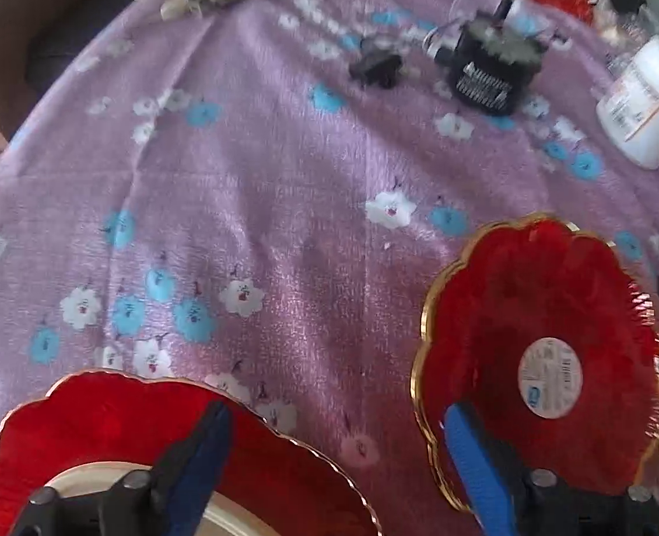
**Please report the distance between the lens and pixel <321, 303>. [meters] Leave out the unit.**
0.165

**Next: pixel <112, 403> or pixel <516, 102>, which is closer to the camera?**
pixel <112, 403>

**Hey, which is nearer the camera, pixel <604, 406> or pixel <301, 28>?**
pixel <604, 406>

